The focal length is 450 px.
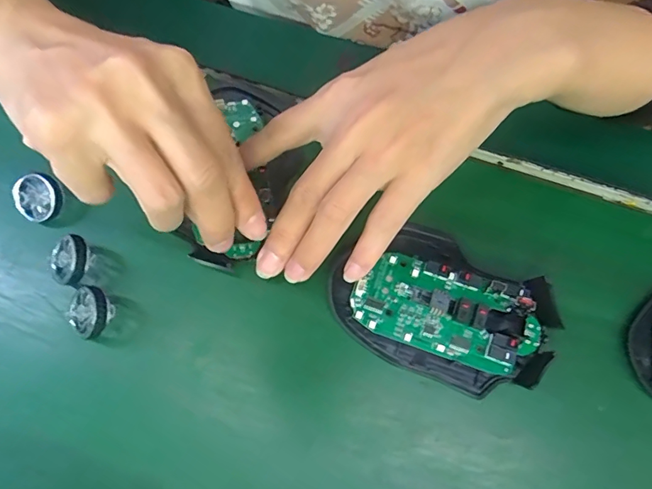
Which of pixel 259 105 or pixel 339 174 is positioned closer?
pixel 339 174

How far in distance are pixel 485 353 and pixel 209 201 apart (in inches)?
6.15

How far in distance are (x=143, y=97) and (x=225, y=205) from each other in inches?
2.07

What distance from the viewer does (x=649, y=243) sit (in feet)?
0.899

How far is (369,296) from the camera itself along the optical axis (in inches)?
9.46

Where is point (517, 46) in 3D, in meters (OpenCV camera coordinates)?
(0.082, -0.085, 0.194)

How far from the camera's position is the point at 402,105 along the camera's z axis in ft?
0.650

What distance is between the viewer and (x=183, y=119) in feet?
0.577

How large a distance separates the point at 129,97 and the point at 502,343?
0.205 metres

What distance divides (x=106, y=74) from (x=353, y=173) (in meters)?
0.106

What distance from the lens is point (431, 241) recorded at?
258 millimetres

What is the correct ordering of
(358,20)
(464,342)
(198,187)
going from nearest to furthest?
(198,187) → (464,342) → (358,20)

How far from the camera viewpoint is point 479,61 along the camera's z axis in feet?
0.643

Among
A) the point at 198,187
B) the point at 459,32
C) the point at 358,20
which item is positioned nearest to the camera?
the point at 198,187

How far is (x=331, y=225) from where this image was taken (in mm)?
211

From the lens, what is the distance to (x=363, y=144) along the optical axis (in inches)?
7.98

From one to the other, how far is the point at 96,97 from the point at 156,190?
1.53 inches

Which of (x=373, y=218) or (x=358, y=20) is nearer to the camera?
(x=373, y=218)

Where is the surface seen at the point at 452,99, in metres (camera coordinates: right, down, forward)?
(0.055, -0.064, 0.199)

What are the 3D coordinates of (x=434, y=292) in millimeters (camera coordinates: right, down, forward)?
(57, 26, 241)

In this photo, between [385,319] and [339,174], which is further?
[385,319]

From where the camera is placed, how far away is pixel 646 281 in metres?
0.261

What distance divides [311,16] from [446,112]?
137 millimetres
